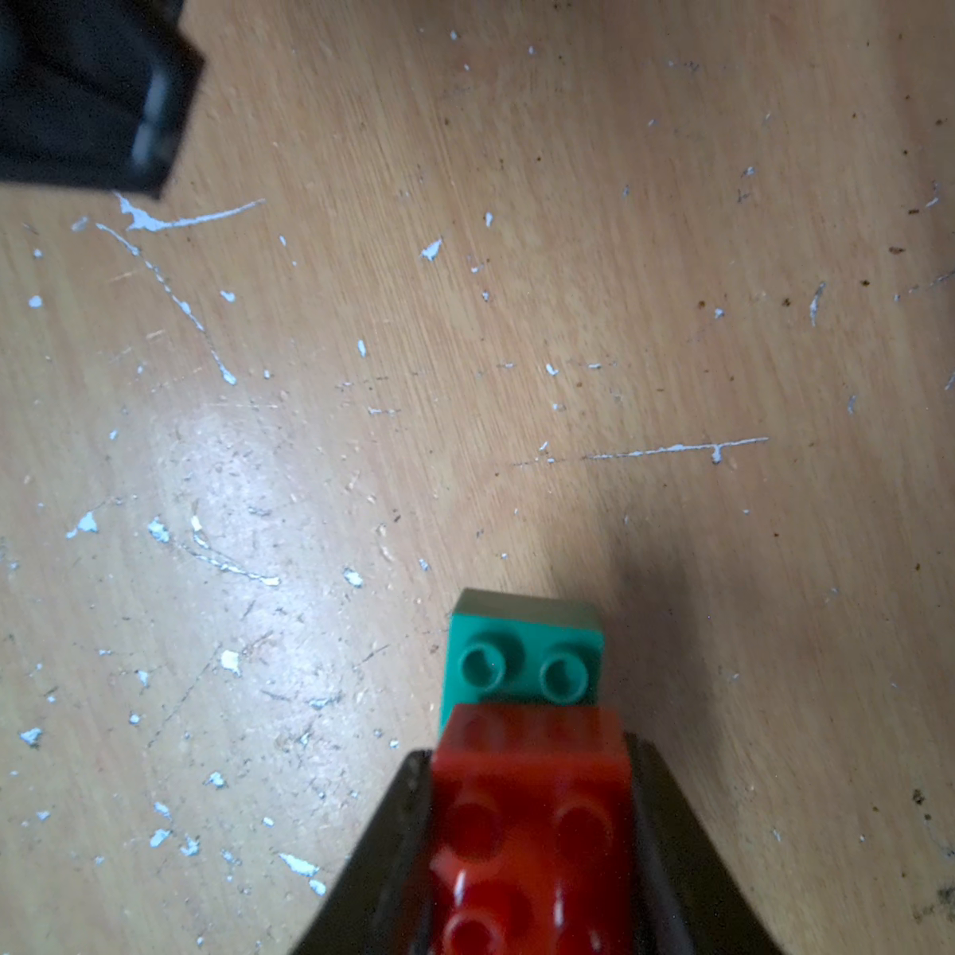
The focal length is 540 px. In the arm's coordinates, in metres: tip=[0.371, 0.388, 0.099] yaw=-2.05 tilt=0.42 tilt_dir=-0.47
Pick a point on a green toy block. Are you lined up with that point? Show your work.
Green toy block: at (527, 645)
Going straight down, the gripper lands at: (511, 780)
Offset right in the image ≈ 0.003 m
Offset up in the image ≈ 0.020 m
Image right, in the arm's axes = (cos(yaw), sin(yaw)) = (cos(-2.05), sin(-2.05)) = (-0.461, -0.887)
Image up, in the arm's axes = (-sin(yaw), cos(yaw)) = (0.887, -0.461)
Move = offset right × image right + offset up × image up = 0.003 × (-0.461, -0.887) + 0.020 × (0.887, -0.461) = (0.016, -0.012) m
Target = tip + move = (0.371, 0.388) + (0.016, -0.012) = (0.387, 0.376) m
Length of the move = √(0.016² + (-0.012)²) = 0.02000 m
Lined up (within 0.02 m)? 0.02000 ≥ 0.02, so no
